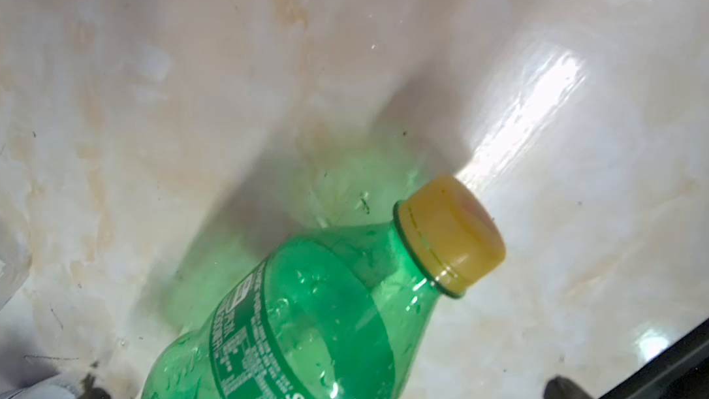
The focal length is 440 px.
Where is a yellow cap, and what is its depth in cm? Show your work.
Location: (452, 235)
Opposite edges: (416, 260), (484, 210)
Size in the image = √((484 − 416)² + (260 − 210)²) = 84 px
Physical size ≈ 2.4 cm
Distance = focal length × physical size ÷ size in the image = 440 × 2.4 ÷ 84 = 12.6 cm
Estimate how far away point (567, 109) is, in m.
0.144
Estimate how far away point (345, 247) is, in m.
0.139
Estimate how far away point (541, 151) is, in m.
0.151
